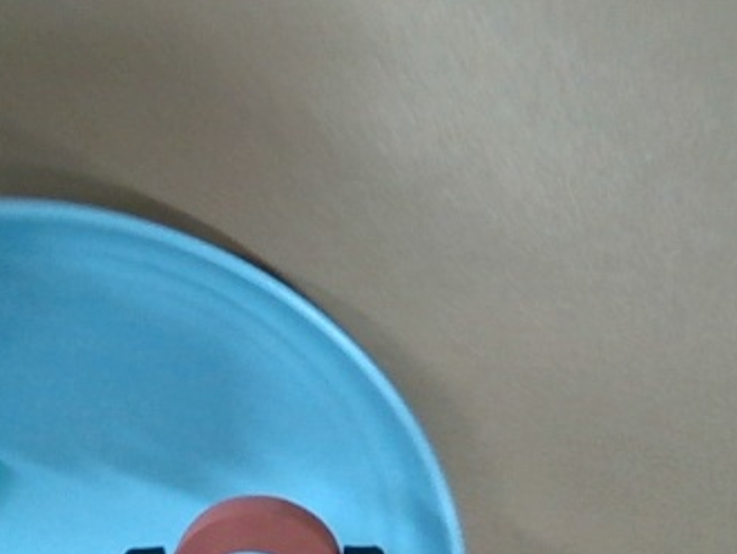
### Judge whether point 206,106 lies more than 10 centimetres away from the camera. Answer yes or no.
Yes.

